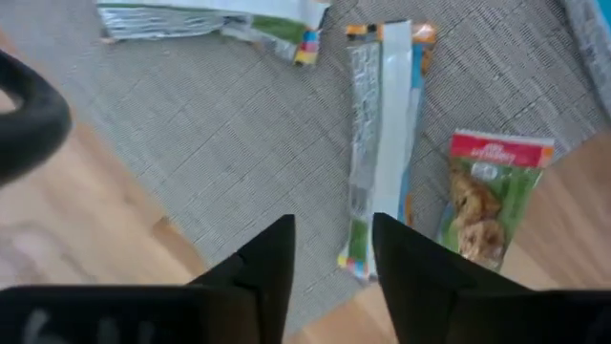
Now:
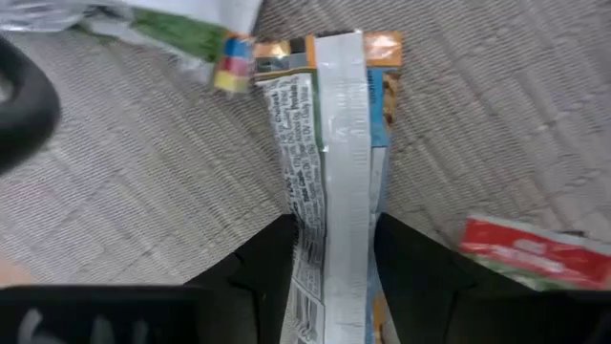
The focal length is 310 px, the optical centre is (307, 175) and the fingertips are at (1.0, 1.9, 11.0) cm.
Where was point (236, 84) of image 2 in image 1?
[309, 58]
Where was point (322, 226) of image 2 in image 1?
[374, 137]
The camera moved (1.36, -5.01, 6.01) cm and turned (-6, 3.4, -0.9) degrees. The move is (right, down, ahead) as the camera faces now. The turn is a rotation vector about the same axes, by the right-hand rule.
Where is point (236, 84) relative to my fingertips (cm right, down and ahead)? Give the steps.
Match in image 1: (309, 58)
Lens distortion: small
Corrected for the turn = (309, 58) rotated by (6, -3.4, 0.9) degrees = (292, 19)
Parallax in y = 19 - 84 = -65 px
Pixels from centre = 19 - 175 = -156 px
Depth = (focal length * move down - pixels from centre * move ahead) / parallax = (310 * (-5.01) - (-156) * 6.01) / (-65) = (-1553.1 - (-937.56)) / (-65) = -615.54 / (-65) = 9.5 cm
Right of the camera = (x - centre x) * depth / focal length = (236 - 307) * 9.5 / 310 = -2.2 cm
Down from the camera = (y - centre y) * depth / focal length = (84 - 175) * 9.5 / 310 = -2.8 cm
From the fingertips = (right, down, depth) - fingertips = (-2.2, -2.8, 9.5) - (1.0, 1.9, 11.0) = (-3.2, -4.7, -1.5) cm
Between the fingers? no
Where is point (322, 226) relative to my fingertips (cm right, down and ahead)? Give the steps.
Match in image 1: (374, 137)
Lens distortion: small
Corrected for the turn = (374, 137) rotated by (6, -3.4, 0.9) degrees = (357, 105)
Parallax in y = 105 - 226 = -121 px
Pixels from centre = 105 - 175 = -70 px
Depth = (focal length * move down - pixels from centre * move ahead) / parallax = (310 * (-5.01) - (-70) * 6.01) / (-121) = (-1553.1 - (-420.7)) / (-121) = -1132.4 / (-121) = 9.4 cm
Right of the camera = (x - centre x) * depth / focal length = (322 - 307) * 9.4 / 310 = 0.5 cm
Down from the camera = (y - centre y) * depth / focal length = (226 - 175) * 9.4 / 310 = 1.5 cm
From the fingertips = (right, down, depth) - fingertips = (0.5, 1.5, 9.4) - (1.0, 1.9, 11.0) = (-0.5, -0.4, -1.6) cm
Between the fingers? yes
